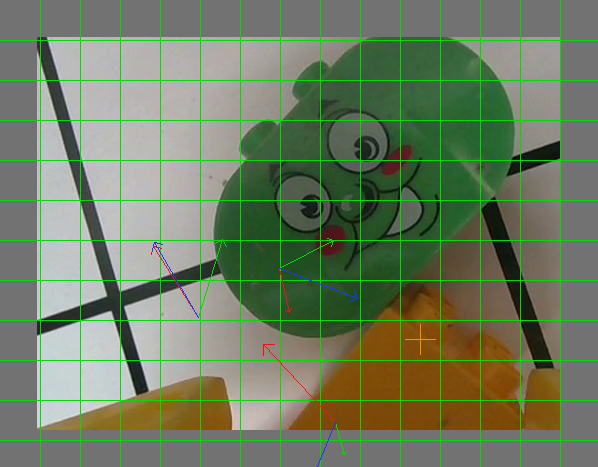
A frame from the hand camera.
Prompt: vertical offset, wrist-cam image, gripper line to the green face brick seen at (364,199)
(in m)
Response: 0.032 up

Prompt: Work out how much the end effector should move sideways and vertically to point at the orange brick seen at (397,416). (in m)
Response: 0.004 to the right and 0.002 down

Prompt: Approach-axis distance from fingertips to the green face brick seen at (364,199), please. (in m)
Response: 0.017

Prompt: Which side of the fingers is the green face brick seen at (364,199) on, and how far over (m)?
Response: 0.002 to the left

